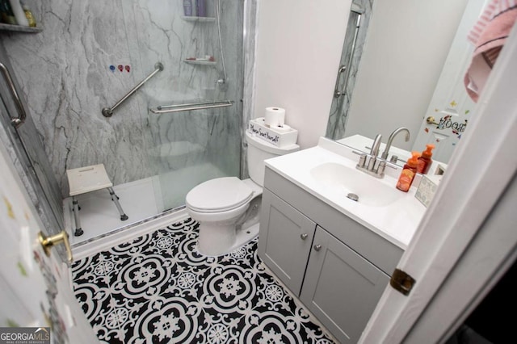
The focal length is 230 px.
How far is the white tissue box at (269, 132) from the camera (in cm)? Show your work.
Endpoints: (248, 125), (297, 140)
Physical size ~ 36.0 cm
Size in the image = sqrt((297 - 248)**2 + (140 - 125)**2) = 51 px
Depth = focal length * physical size / size in the image = 230 * 36.0 / 51 = 162.4 cm
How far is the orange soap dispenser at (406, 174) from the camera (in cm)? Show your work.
Endpoints: (416, 152), (401, 191)
Physical size ~ 20.0 cm
Size in the image = sqrt((416 - 401)**2 + (191 - 152)**2) = 42 px
Depth = focal length * physical size / size in the image = 230 * 20.0 / 42 = 109.5 cm
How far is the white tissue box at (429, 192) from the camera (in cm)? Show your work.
Endpoints: (437, 174), (425, 206)
Physical size ~ 14.3 cm
Size in the image = sqrt((437 - 425)**2 + (206 - 174)**2) = 34 px
Depth = focal length * physical size / size in the image = 230 * 14.3 / 34 = 96.7 cm
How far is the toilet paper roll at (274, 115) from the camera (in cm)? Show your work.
Endpoints: (264, 117), (285, 117)
Physical size ~ 15.0 cm
Size in the image = 285 - 264 = 21 px
Depth = focal length * physical size / size in the image = 230 * 15.0 / 21 = 164.3 cm
